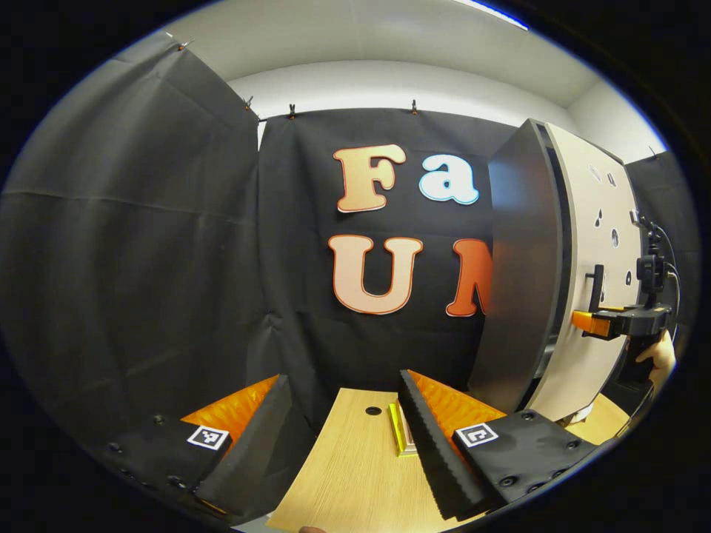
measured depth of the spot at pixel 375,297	829 mm
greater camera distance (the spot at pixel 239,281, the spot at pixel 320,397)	the spot at pixel 320,397
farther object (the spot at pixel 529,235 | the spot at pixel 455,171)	the spot at pixel 455,171
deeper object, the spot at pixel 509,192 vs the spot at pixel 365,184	the spot at pixel 365,184
